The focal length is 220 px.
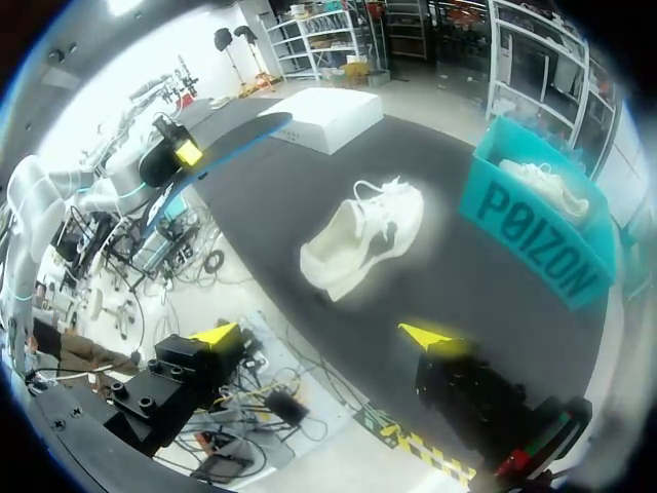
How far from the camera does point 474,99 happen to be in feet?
6.69

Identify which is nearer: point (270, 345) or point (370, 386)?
point (370, 386)

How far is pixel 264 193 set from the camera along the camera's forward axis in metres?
0.59

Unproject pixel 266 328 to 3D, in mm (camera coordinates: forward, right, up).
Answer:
(1065, -288, -416)

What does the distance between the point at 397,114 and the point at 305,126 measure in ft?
6.88

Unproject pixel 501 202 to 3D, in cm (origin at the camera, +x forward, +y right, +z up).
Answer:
(28.8, 33.0, 8.4)

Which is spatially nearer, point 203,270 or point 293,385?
point 293,385

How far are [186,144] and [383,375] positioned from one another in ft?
1.48

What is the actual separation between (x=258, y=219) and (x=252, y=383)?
33.57 inches

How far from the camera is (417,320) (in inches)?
12.94

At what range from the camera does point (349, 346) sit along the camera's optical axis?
33.8 cm

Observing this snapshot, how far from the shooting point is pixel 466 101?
6.659 feet

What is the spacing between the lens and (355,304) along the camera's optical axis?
14.67 inches

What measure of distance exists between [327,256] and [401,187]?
0.670ft

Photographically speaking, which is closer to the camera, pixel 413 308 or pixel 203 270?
pixel 413 308

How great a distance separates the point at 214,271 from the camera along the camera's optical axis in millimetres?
1487

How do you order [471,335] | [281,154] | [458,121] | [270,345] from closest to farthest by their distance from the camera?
[471,335]
[281,154]
[270,345]
[458,121]

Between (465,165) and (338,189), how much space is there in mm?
369

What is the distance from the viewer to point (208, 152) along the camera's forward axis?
0.780ft

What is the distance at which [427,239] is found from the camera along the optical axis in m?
0.40

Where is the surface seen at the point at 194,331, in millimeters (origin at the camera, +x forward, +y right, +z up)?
(1268, -896, -581)

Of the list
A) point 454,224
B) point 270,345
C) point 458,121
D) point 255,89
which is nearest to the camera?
point 454,224

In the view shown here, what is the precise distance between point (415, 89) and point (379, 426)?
12.445ft
